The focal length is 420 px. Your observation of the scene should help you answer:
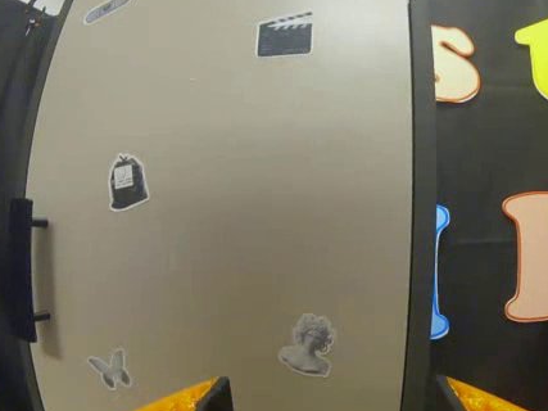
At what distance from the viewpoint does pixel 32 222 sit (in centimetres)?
33.1

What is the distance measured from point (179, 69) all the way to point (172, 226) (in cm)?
14.7

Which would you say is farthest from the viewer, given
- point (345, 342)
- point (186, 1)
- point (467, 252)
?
point (467, 252)

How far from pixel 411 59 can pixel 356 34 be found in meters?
0.049

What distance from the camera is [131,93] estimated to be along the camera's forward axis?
331mm

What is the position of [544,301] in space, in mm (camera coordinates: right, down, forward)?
(551, 227, 678)

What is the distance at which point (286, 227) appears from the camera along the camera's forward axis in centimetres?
28.4

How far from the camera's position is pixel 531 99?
0.712 metres

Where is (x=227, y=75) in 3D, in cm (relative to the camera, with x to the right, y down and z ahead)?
(-3.9, -11.7, 30.6)

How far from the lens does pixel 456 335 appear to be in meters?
0.668

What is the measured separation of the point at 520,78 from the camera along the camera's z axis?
2.348 feet

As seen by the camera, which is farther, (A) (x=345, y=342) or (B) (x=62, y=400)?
(B) (x=62, y=400)

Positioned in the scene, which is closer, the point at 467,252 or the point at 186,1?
the point at 186,1

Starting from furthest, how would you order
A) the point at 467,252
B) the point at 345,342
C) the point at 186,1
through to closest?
the point at 467,252, the point at 186,1, the point at 345,342

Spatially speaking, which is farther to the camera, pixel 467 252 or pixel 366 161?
pixel 467 252

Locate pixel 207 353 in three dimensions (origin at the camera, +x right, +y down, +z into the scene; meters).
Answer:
(-0.055, 0.130, 0.295)

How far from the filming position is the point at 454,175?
69.3 cm

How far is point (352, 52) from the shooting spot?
0.279 meters

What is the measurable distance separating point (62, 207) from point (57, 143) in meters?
0.071

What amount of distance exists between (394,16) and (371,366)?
29.9 cm

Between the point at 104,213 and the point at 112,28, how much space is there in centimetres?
20.6

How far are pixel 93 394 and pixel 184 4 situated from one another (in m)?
0.419

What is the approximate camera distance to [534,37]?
0.725m
